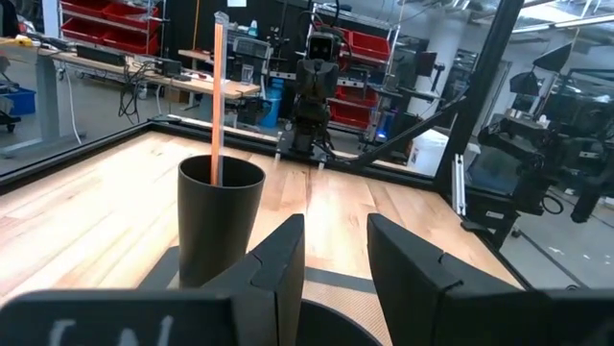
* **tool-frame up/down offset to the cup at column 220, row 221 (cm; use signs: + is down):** 7
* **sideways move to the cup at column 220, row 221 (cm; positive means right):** -9
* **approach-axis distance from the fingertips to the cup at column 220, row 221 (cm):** 14
